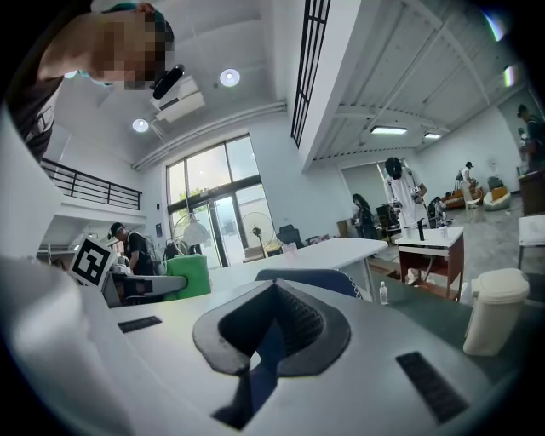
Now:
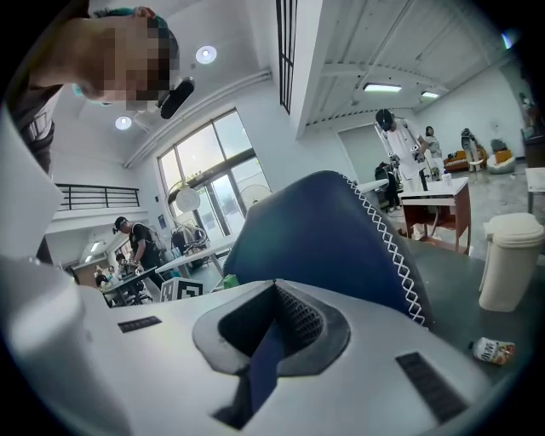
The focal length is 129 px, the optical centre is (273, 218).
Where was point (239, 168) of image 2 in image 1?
[244, 192]
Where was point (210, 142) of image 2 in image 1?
[220, 162]
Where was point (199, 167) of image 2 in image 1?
[205, 184]
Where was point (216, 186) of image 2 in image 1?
[219, 206]
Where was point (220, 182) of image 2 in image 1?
[223, 203]
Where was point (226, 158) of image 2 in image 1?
[232, 180]
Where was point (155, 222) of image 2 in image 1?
[152, 230]
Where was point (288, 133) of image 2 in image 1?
[295, 165]
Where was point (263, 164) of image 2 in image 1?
[267, 192]
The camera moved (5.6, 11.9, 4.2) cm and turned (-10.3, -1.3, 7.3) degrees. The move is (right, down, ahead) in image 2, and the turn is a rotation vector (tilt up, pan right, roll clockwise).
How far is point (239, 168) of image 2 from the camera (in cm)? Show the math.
Same point in image 1: (244, 192)
Lens distortion: small
With the camera's turn undone = (244, 192) rotated by (10.3, 1.3, -7.3) degrees = (241, 171)
Shift in y = 171 - 168 = 3 px, too small to triangulate
Depth by eye ≈ 356.6 cm
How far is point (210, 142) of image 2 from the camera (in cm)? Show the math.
Same point in image 1: (220, 162)
Lens distortion: too large to triangulate
Depth by eye ≈ 350.8 cm
